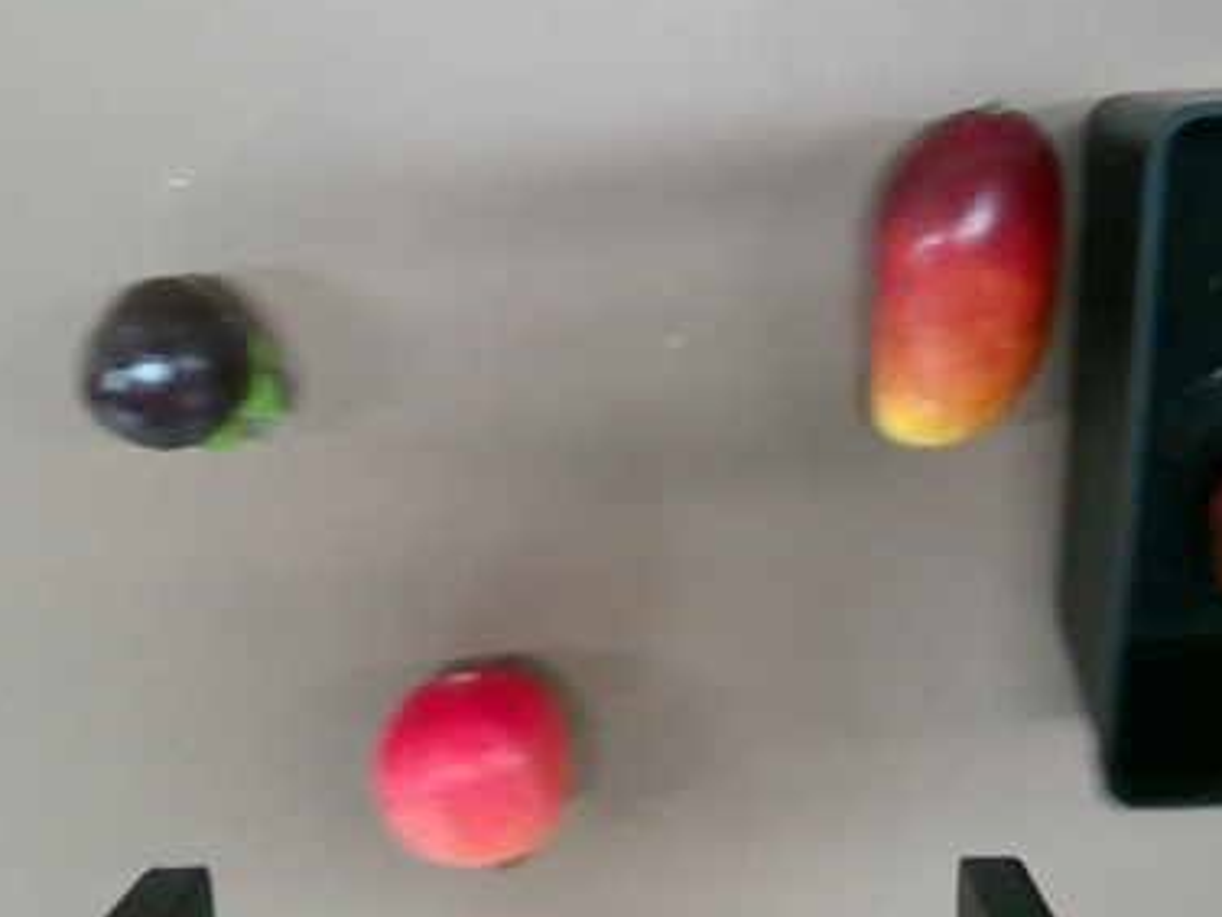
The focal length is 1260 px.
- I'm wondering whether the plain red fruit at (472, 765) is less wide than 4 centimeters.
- Nope.
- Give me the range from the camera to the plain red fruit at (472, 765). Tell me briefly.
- The camera sees the plain red fruit at (472, 765) at a depth of 0.480 meters.
